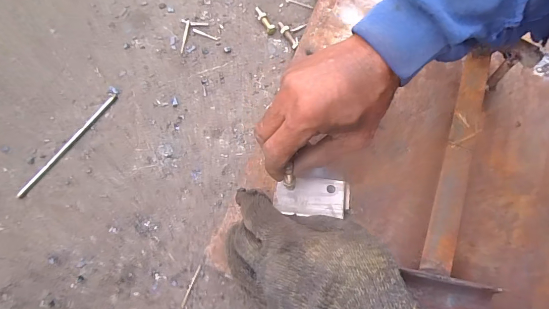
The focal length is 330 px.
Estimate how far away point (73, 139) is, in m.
0.36
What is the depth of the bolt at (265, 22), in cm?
43.3
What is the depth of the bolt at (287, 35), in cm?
42.5
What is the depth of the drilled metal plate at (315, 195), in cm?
31.8
